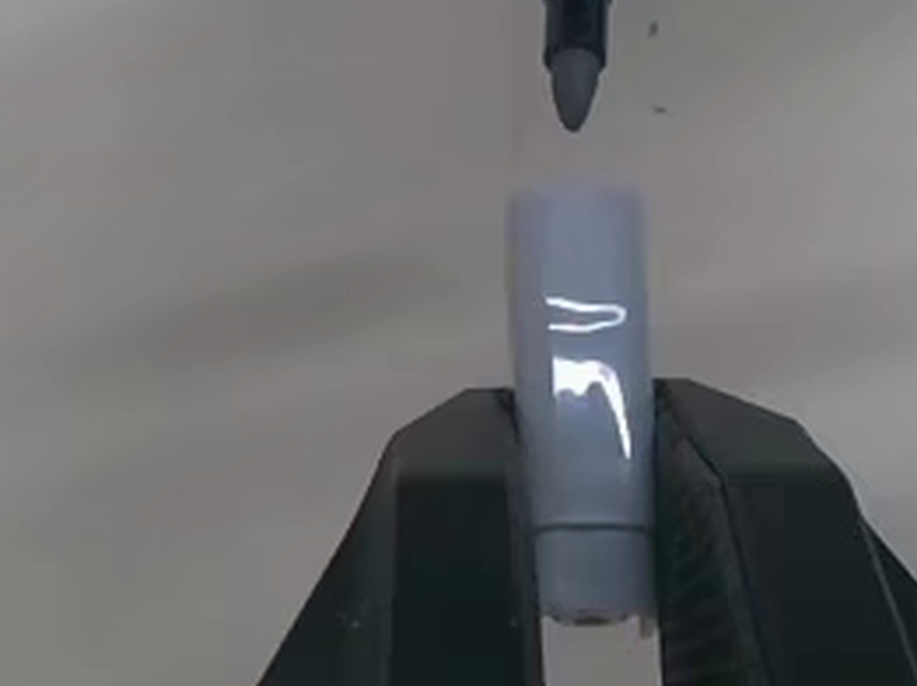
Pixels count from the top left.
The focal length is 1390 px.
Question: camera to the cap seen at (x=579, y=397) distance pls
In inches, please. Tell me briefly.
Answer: In this image, the depth of the cap seen at (x=579, y=397) is roughly 3.7 in.

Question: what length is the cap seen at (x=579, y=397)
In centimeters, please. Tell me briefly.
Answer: At full length, the cap seen at (x=579, y=397) measures close to 3.1 cm.

